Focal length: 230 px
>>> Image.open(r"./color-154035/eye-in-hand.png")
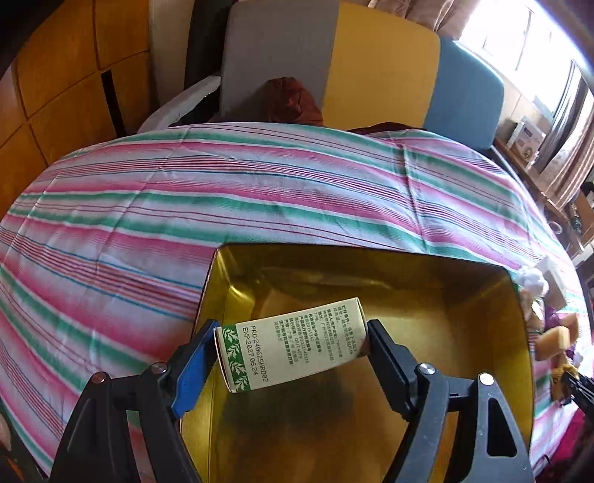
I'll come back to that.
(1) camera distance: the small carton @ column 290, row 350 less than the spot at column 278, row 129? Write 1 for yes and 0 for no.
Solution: 1
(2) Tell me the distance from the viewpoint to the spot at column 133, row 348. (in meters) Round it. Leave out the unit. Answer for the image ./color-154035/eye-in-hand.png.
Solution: 0.15
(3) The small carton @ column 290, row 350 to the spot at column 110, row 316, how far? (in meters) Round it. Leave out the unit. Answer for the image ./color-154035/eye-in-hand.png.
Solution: 0.18
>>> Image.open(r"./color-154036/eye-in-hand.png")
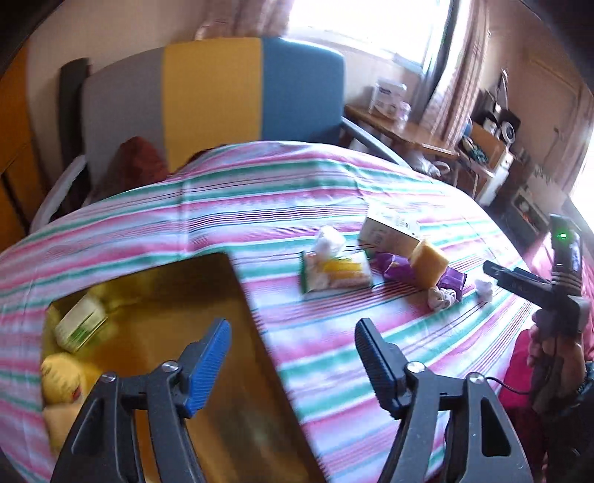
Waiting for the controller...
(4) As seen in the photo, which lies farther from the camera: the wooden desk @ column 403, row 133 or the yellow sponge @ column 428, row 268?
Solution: wooden desk
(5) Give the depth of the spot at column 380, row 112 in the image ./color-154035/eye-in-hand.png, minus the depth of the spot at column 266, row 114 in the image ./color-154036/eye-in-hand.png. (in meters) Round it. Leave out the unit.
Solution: -0.12
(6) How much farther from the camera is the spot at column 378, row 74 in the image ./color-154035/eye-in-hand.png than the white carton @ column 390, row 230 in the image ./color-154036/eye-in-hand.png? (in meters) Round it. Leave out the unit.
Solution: 0.20
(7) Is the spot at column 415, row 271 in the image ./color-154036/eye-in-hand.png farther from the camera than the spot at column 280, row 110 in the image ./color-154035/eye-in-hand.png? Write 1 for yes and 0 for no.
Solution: 0
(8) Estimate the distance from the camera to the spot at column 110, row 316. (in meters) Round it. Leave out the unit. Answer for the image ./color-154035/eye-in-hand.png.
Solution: 0.16
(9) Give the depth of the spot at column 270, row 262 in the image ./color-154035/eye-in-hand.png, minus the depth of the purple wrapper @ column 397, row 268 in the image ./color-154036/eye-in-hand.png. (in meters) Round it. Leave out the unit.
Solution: -0.14
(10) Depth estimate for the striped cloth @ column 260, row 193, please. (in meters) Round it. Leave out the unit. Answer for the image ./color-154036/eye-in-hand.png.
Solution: 0.41
